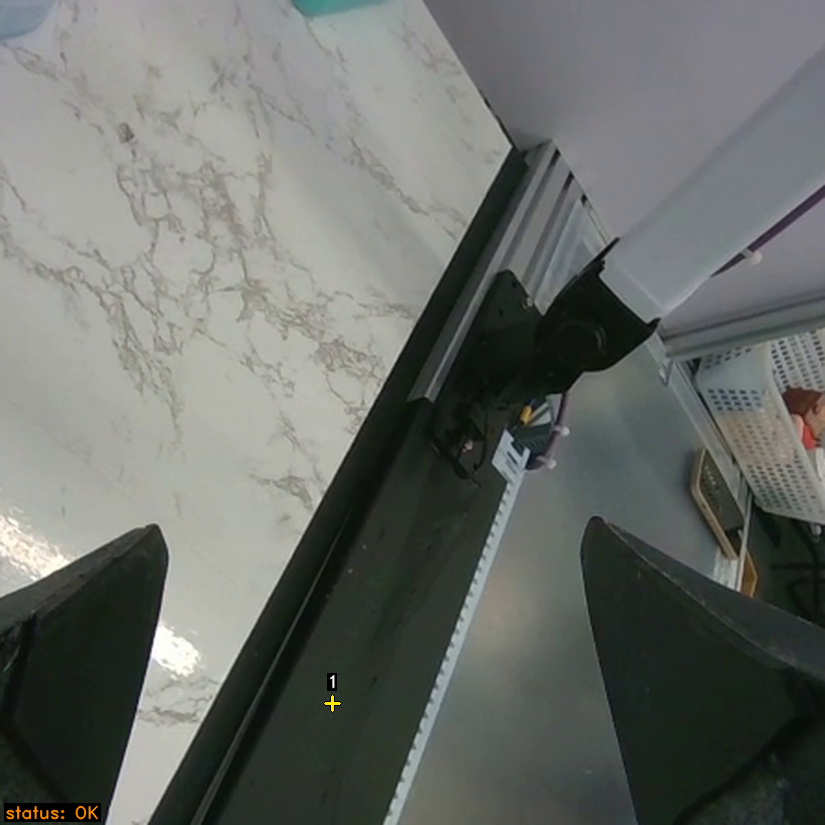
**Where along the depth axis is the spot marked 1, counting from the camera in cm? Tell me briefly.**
43.9 cm or so.

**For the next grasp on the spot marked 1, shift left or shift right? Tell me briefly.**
Left, as far as I can tell.

